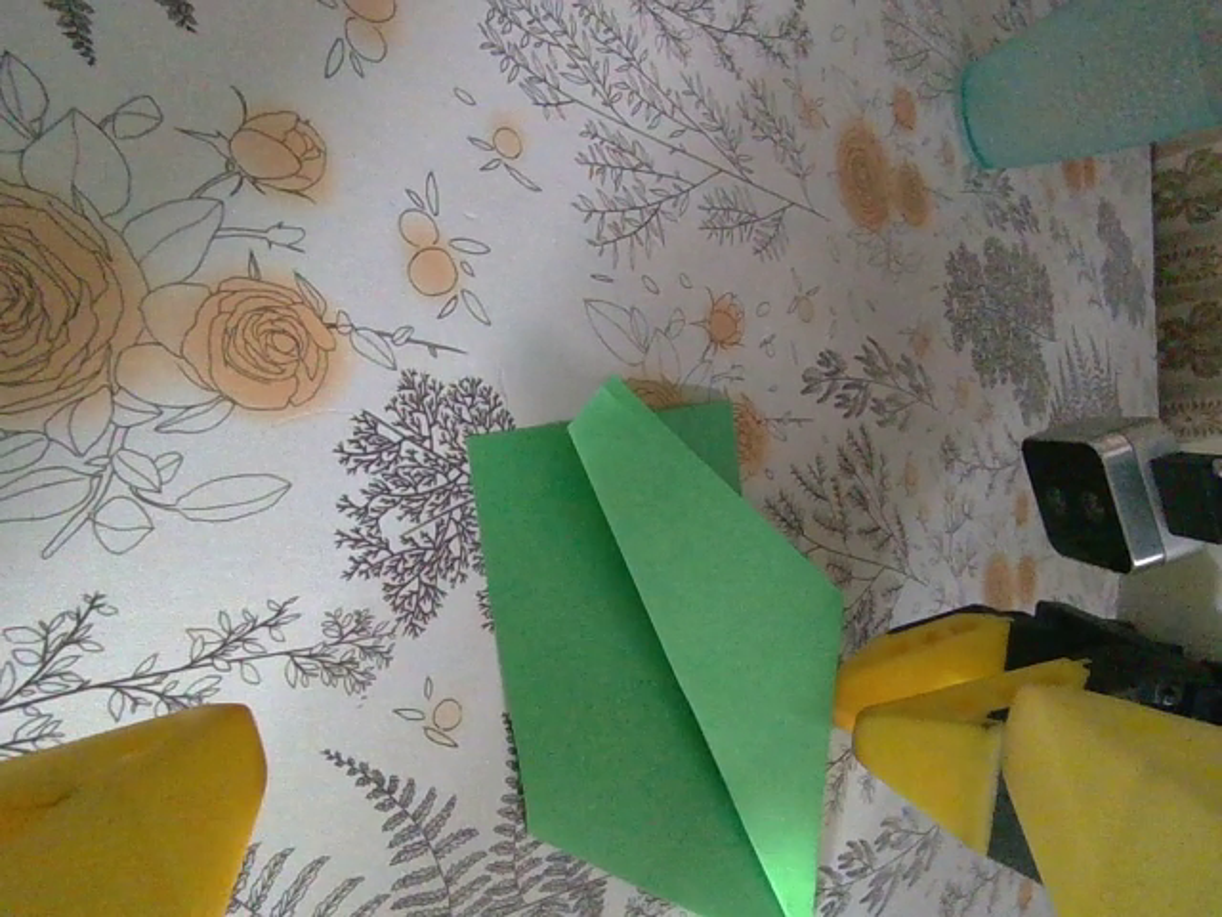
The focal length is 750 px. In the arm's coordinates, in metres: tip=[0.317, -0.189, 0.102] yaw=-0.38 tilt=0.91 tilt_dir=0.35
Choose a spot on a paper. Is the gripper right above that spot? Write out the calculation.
Paper: pixel (669, 635)
Going straight down, the gripper lands at: (350, 658)
Error right in the picture: about 0.086 m
Error up in the picture: about -0.002 m
Picture right, in the arm's axes = (cos(yaw), sin(yaw)) = (cos(-0.38), sin(-0.38)) = (0.929, -0.371)
Picture up, in the arm's axes = (-sin(yaw), cos(yaw)) = (0.371, 0.929)
Move = error right * picture right + error up * picture up = 0.086 * (0.929, -0.371) + (-0.002) * (0.371, 0.929) = (0.079, -0.034) m
New position = tip + move = (0.317, -0.189) + (0.079, -0.034) = (0.396, -0.223) m
Distance to move = sqrt(0.079^2 + (-0.034)^2) = 0.086 m
Lined up (within 0.02 m)? 0.086 >= 0.02, so no
